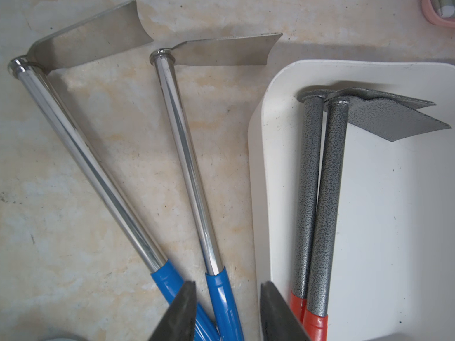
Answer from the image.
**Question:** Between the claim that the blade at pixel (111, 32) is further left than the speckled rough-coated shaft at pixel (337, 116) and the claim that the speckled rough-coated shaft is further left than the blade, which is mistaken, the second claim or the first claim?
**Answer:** The second claim

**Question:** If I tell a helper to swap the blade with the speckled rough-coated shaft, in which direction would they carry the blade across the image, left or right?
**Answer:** Right

